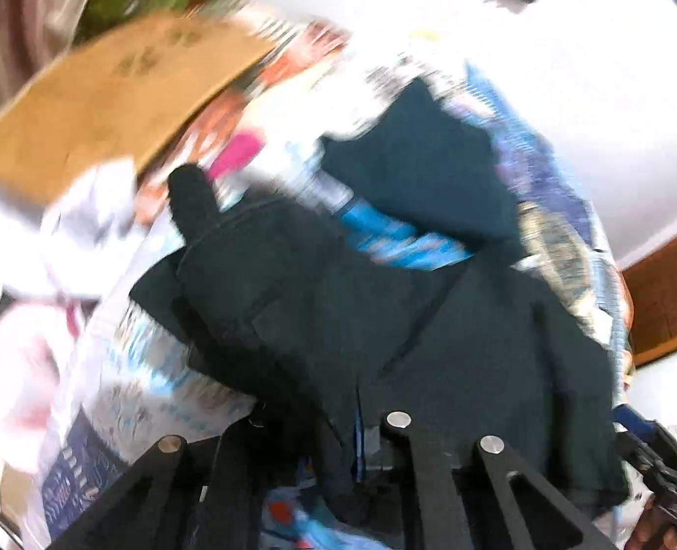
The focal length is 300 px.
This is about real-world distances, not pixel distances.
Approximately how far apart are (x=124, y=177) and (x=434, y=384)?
0.314 metres

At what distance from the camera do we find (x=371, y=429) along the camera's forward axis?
7.4cm

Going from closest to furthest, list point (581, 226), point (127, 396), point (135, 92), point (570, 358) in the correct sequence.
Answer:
1. point (127, 396)
2. point (570, 358)
3. point (135, 92)
4. point (581, 226)

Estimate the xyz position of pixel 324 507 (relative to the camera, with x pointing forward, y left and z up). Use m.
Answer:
(0.145, 0.008, -0.142)

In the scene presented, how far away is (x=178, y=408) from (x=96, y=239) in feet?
0.625

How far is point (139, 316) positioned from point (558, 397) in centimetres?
29.8

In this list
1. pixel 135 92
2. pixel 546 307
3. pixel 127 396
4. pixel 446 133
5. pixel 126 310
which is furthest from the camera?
pixel 446 133

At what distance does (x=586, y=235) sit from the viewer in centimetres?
47.1

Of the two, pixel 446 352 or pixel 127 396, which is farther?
pixel 446 352

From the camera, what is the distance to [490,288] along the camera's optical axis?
0.768 ft

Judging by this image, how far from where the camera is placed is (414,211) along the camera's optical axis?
307mm

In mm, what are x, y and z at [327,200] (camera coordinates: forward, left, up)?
(252, 9, 63)

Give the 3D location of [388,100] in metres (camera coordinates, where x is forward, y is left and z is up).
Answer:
(0.417, -0.080, 0.276)

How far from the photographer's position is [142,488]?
45 mm

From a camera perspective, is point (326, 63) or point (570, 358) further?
point (326, 63)

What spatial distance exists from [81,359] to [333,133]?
0.341 meters

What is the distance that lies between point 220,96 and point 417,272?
1.271 ft

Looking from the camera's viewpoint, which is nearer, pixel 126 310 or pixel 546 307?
pixel 126 310

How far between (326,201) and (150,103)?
10.78 inches

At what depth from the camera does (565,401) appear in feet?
0.526

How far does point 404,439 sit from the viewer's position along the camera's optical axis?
0.069m

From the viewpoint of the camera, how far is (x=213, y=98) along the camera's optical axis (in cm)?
35.1

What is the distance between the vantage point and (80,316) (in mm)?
199
